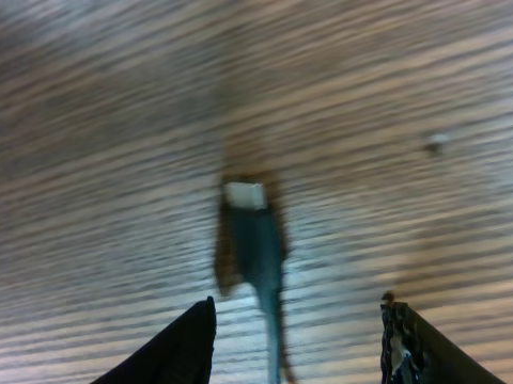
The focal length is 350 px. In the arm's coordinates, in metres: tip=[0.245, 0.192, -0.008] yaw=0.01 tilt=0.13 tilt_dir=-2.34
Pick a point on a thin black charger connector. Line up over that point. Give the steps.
Thin black charger connector: pixel (254, 234)
Going straight down, the gripper lands at: (303, 300)
Error right in the image: about -0.012 m
Error up in the image: about 0.025 m
Image right, in the arm's axes = (cos(yaw), sin(yaw)) = (cos(0.01), sin(0.01)) = (1.000, 0.010)
Image up, in the arm's axes = (-sin(yaw), cos(yaw)) = (-0.010, 1.000)
Move = error right * image right + error up * image up = -0.012 * (1.000, 0.010) + 0.025 * (-0.010, 1.000) = (-0.012, 0.025) m
New position = tip + move = (0.245, 0.192) + (-0.012, 0.025) = (0.233, 0.217) m
Distance to move = sqrt((-0.012)^2 + 0.025^2) = 0.028 m
Lined up already (within 0.02 m)? 0.028 >= 0.02, so no
